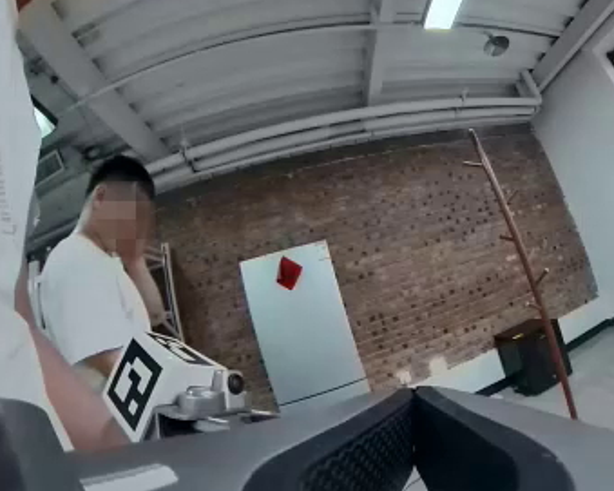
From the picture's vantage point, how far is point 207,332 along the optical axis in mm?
2240

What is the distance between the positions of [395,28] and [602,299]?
3174 millimetres

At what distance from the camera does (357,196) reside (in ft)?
7.619

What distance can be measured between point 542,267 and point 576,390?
1.249 metres

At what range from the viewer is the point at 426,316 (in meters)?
2.000

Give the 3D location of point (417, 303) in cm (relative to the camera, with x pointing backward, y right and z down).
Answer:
(-203.5, 85.9, 47.4)

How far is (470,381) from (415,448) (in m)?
2.359

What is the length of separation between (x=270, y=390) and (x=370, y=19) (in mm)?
2777

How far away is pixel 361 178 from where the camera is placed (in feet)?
7.738

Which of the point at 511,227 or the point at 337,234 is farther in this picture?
the point at 337,234

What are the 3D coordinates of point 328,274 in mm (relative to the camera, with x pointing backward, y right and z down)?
(-1593, 119, 166)

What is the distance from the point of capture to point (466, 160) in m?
2.269

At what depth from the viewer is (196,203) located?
2.516 metres

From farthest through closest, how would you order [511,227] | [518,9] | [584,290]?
[584,290], [518,9], [511,227]

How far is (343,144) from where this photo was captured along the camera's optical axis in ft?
8.094

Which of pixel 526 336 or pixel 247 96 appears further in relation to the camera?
pixel 247 96

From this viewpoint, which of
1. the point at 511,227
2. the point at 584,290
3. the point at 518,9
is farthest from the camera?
the point at 584,290

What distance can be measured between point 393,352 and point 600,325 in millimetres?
2202

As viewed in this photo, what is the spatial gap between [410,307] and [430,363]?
0.492m

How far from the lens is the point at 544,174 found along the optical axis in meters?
2.106

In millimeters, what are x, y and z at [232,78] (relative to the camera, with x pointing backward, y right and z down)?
(-1984, -623, -1215)

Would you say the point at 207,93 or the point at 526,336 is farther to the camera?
the point at 207,93

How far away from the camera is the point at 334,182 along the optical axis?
2.383 m
